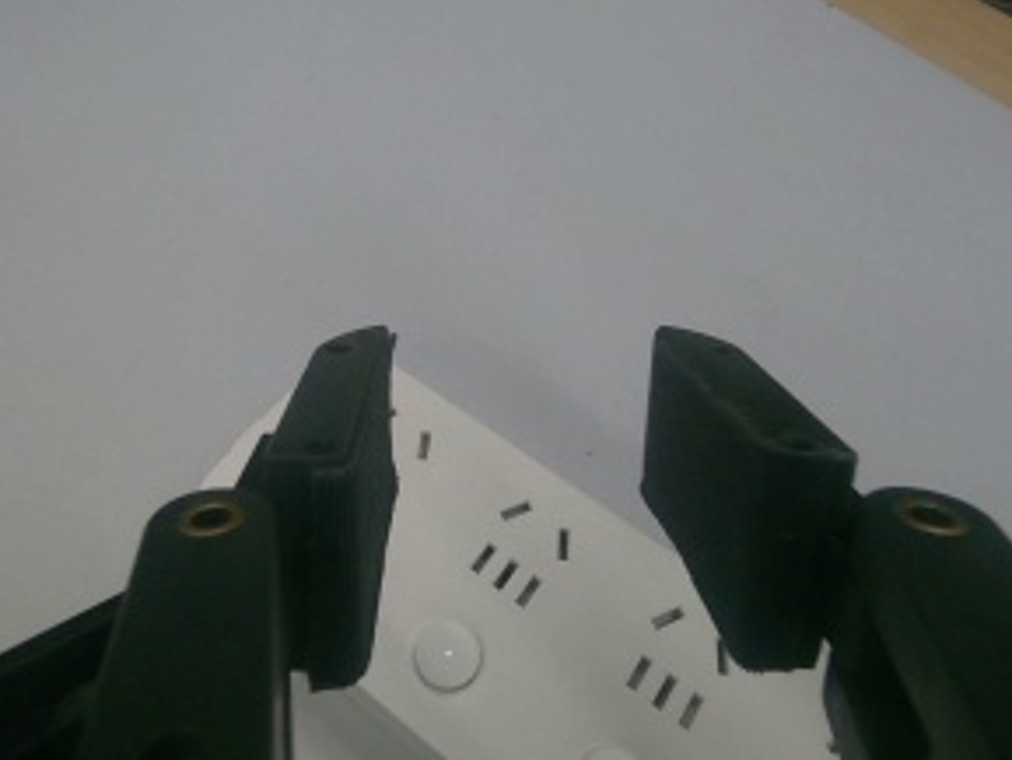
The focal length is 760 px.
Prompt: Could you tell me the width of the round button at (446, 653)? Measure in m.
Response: Roughly 0.015 metres.

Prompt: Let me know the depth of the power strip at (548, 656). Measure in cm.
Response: Roughly 16.6 centimetres.

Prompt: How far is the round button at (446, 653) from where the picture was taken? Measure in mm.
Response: Roughly 165 millimetres.

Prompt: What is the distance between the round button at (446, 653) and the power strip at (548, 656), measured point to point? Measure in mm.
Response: Roughly 22 millimetres.

